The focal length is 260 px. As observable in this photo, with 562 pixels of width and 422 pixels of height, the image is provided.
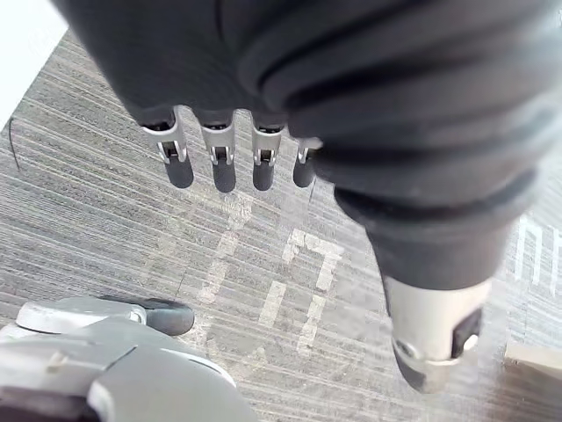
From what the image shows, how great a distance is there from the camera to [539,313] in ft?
2.96

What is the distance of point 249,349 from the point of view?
2.061ft

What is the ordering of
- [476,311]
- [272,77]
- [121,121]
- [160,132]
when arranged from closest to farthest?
[272,77]
[476,311]
[160,132]
[121,121]

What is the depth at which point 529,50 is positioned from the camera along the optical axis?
44 mm

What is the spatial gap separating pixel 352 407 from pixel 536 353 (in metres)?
0.68

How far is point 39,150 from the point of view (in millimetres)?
557

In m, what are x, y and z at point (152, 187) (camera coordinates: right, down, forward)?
(-0.313, -0.072, 0.612)

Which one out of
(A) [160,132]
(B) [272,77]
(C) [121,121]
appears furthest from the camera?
(C) [121,121]

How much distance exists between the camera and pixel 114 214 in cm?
58.3

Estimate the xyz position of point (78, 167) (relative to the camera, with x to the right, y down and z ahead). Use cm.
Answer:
(-45.2, -11.1, 57.3)

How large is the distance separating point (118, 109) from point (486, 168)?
0.74m

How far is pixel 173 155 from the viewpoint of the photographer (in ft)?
0.49

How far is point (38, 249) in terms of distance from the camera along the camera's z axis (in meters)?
0.54

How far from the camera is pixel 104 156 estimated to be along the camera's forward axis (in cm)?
59.0

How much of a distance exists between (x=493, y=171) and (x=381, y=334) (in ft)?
2.54

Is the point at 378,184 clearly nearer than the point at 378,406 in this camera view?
Yes

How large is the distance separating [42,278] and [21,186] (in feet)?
0.63

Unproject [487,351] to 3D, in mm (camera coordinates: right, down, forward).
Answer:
(621, 410, 821)

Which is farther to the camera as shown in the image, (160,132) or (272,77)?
(160,132)

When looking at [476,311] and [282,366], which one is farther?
[282,366]

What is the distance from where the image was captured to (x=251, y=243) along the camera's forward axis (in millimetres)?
658

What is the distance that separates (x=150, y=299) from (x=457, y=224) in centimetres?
65.1
